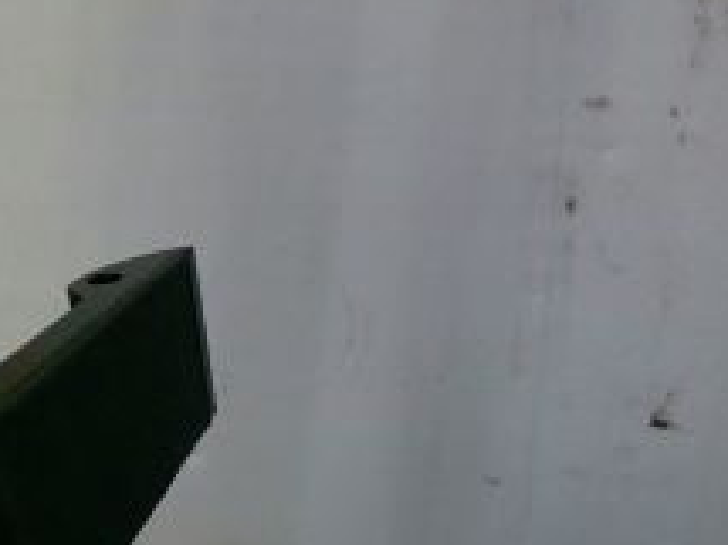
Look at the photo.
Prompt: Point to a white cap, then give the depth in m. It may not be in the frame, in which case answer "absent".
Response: absent

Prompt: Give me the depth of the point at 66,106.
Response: 0.244m

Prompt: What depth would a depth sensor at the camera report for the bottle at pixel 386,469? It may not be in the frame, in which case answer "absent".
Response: absent

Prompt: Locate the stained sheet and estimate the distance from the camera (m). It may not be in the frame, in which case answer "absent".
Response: 485,157, 0.222m

